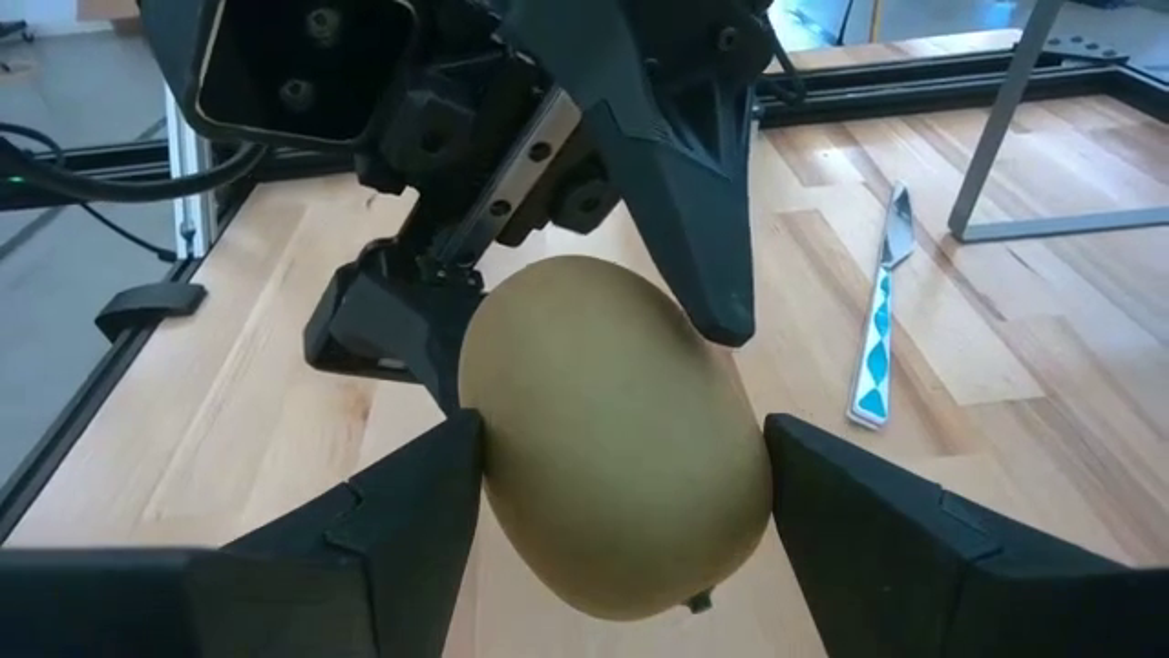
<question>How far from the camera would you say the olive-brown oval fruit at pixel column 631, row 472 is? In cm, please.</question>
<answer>9 centimetres</answer>
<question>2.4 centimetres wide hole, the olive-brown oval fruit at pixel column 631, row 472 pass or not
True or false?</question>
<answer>false</answer>
